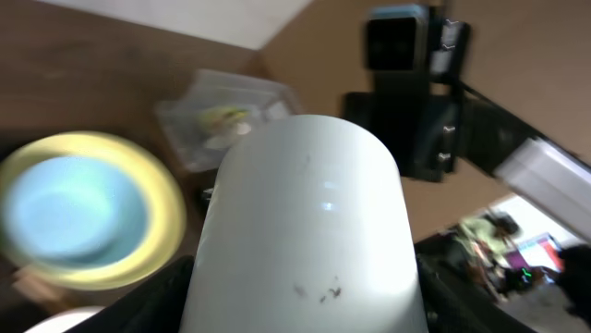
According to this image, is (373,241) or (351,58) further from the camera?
(351,58)

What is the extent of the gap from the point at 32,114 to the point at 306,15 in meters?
0.77

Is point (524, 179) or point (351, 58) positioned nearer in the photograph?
point (524, 179)

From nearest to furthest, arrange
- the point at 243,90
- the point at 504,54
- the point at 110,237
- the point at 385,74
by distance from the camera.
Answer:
the point at 385,74 → the point at 110,237 → the point at 243,90 → the point at 504,54

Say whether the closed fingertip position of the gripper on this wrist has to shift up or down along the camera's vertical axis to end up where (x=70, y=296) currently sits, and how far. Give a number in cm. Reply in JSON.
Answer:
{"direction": "down", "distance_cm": 8.9}

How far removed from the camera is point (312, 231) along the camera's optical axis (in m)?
0.07

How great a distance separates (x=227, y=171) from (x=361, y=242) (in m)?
0.04

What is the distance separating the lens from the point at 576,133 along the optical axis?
0.74m

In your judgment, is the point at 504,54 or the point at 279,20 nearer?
the point at 504,54

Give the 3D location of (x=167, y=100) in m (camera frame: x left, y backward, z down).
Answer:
(0.233, -0.535, -0.120)

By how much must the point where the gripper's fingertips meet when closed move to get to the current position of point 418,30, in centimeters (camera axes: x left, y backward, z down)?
(-8.7, -11.6, -13.0)

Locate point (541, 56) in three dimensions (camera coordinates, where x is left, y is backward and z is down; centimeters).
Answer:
(-60.6, -73.8, -27.4)

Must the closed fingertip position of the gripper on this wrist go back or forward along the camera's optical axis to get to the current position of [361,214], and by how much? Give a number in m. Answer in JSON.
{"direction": "back", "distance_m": 0.021}

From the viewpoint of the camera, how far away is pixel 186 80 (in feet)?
2.02

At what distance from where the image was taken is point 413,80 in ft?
0.77

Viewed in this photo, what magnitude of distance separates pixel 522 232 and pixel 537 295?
3.03 meters

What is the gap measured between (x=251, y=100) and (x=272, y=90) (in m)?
0.07

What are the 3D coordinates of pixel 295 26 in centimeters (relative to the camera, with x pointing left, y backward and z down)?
(0.9, -93.2, -43.8)

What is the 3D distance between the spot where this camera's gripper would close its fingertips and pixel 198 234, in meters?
0.37

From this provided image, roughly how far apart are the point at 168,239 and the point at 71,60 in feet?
0.96

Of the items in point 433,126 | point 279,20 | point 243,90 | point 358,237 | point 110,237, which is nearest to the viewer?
point 358,237

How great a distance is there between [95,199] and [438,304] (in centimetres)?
38.3

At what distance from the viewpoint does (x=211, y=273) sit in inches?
2.78

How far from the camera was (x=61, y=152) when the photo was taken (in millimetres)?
335

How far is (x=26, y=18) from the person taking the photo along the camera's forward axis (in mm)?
402

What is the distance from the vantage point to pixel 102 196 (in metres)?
0.35

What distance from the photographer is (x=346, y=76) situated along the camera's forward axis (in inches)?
35.58
